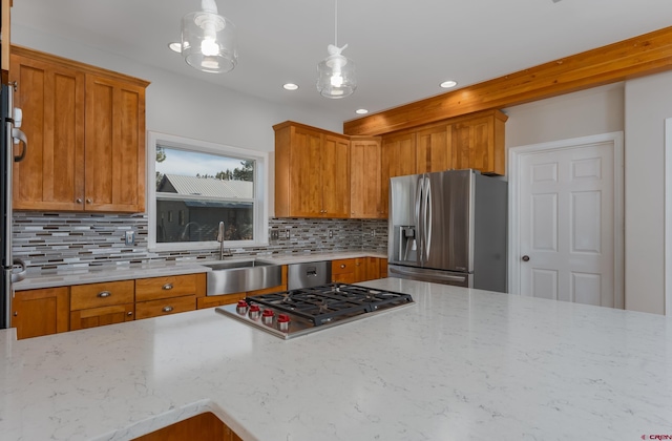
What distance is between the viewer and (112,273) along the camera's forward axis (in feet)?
8.20

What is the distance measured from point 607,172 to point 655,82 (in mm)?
745

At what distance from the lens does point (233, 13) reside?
92.3 inches

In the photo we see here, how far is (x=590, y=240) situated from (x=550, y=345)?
2.70m

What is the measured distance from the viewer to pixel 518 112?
3.64 meters

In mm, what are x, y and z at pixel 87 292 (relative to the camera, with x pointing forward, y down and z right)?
(2293, 462, -1597)

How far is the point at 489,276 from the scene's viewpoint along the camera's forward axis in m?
3.42

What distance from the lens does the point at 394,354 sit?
3.24 ft

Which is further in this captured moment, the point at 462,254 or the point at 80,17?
the point at 462,254

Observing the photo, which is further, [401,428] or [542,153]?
[542,153]

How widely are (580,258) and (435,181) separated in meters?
1.48

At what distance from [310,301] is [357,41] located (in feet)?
6.87

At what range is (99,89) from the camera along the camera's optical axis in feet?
8.41

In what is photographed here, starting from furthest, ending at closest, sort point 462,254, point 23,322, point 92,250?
point 462,254 → point 92,250 → point 23,322

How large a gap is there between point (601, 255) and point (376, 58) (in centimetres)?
260

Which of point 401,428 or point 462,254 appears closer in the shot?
point 401,428

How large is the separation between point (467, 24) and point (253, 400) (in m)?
2.68

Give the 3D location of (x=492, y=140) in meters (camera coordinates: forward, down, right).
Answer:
(3.51, -0.79, 1.54)

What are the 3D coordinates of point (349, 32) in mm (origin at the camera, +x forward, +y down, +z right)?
(2562, -1354, 94)

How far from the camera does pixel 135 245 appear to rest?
301 centimetres

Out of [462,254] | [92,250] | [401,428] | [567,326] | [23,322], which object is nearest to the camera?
[401,428]

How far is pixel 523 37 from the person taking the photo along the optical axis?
104 inches

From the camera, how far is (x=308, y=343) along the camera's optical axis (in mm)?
1065
